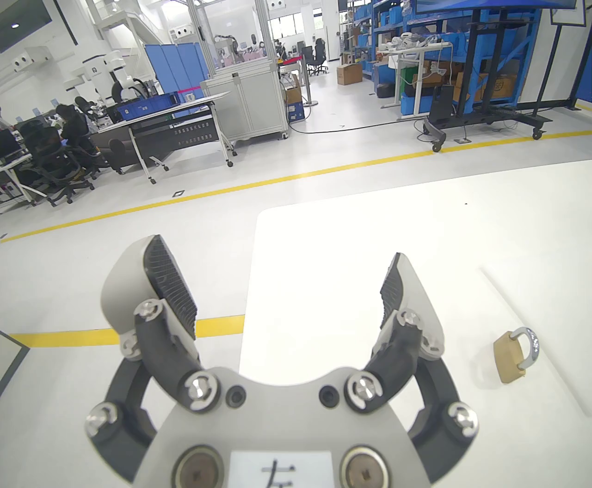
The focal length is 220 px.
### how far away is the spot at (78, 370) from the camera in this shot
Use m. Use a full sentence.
Measured from the camera, the spot at (78, 370) is 1.089 meters away.

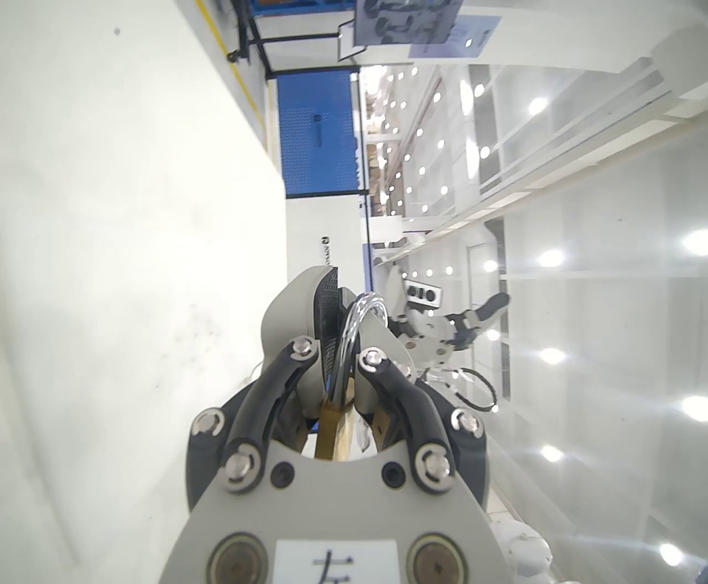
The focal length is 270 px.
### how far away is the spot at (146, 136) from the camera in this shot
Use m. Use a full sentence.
Measured from the camera, the spot at (146, 136) is 0.198 meters away.

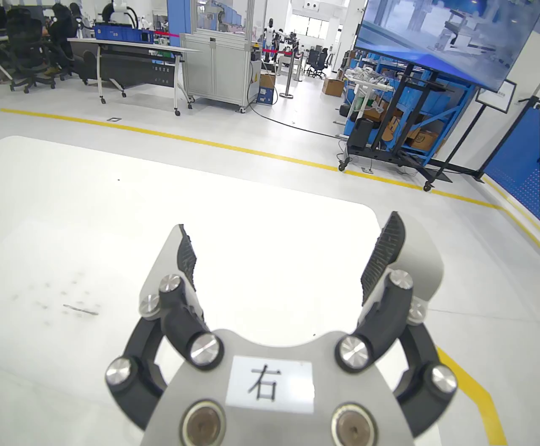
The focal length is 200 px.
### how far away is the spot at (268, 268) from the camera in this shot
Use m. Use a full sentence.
Measured from the camera, the spot at (268, 268) is 0.328 meters away.

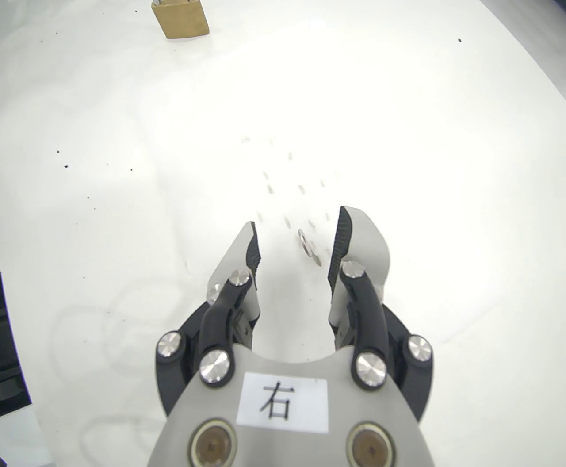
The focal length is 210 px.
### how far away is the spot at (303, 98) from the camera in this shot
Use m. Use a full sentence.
Measured from the camera, the spot at (303, 98) is 0.190 meters away.

